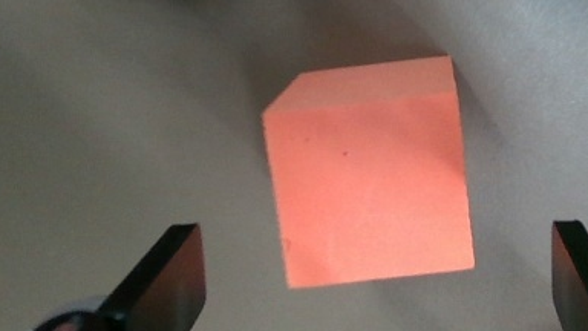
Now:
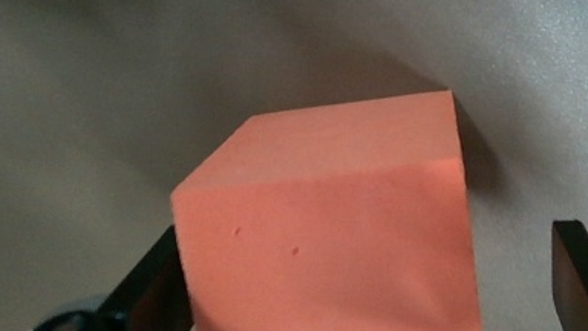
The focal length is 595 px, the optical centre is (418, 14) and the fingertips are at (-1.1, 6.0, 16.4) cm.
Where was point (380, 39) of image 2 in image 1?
[398, 16]
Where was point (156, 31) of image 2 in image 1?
[231, 8]
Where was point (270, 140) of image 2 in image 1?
[323, 84]
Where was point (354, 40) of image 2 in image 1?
[379, 17]
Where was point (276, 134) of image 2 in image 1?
[326, 81]
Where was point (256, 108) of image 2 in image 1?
[306, 65]
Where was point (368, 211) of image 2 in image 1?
[396, 124]
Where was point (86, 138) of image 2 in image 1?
[175, 87]
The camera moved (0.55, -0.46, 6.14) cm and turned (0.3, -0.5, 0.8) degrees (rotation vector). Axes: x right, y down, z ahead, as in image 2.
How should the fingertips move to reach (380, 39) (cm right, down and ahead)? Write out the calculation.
Same point in image 1: (398, 16)
Lens distortion: small
With the camera's turn undone = (398, 16) rotated by (-0.3, 0.5, -0.8) degrees = (403, 19)
Disparity in x = 403 - 380 = 23 px
Pixels from centre = 403 - 418 = -15 px
Depth = (focal length · move right - pixels from centre · move ahead) / disparity = (595 · 0.55 - (-15) · 6.14) / 23 = (327.25 - (-92.1)) / 23 = 419.35 / 23 = 18.2 cm
Right of the camera = (x - centre x) · depth / focal length = (380 - 418) · 18.2 / 595 = -1.2 cm
Down from the camera = (y - centre y) · depth / focal length = (39 - 14) · 18.2 / 595 = 0.8 cm
Offset = (right, down, depth) - fingertips = (-1.2, 0.8, 18.2) - (-1.1, 6.0, 16.4) = (-0.1, -5.2, 1.8) cm
Would closing now pinch that exact spot? no
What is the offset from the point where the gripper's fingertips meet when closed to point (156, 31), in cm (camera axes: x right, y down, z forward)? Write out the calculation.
Same point in image 1: (231, 8)
Lens distortion: small
With the camera's turn undone = (231, 8) rotated by (-0.3, 0.5, -0.8) degrees = (237, 14)
Disparity in x = 237 - 156 = 81 px
Pixels from centre = 237 - 418 = -181 px
Depth = (focal length · move right - pixels from centre · move ahead) / disparity = (595 · 0.55 - (-181) · 6.14) / 81 = (327.25 - (-1111.34)) / 81 = 1438.59 / 81 = 17.8 cm
Right of the camera = (x - centre x) · depth / focal length = (156 - 418) · 17.8 / 595 = -7.8 cm
Down from the camera = (y - centre y) · depth / focal length = (31 - 14) · 17.8 / 595 = 0.5 cm
Offset = (right, down, depth) - fingertips = (-7.8, 0.5, 17.8) - (-1.1, 6.0, 16.4) = (-6.7, -5.5, 1.4) cm
Would closing now pinch that exact spot? no
